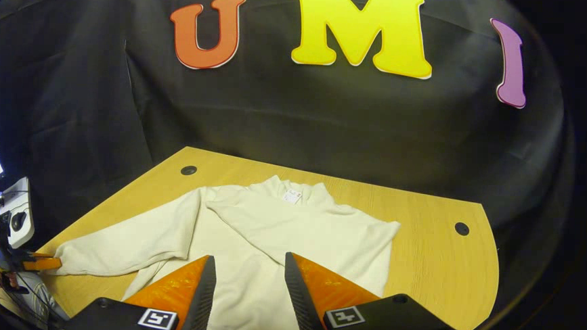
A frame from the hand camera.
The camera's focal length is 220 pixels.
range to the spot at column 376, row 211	525 millimeters.
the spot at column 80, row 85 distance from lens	490 millimeters.
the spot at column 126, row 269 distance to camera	274 millimeters.
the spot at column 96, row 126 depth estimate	608 millimeters.
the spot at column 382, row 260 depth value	375 millimeters.
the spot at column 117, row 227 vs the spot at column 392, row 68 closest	The spot at column 117, row 227.
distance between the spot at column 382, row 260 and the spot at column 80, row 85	1169 millimeters.
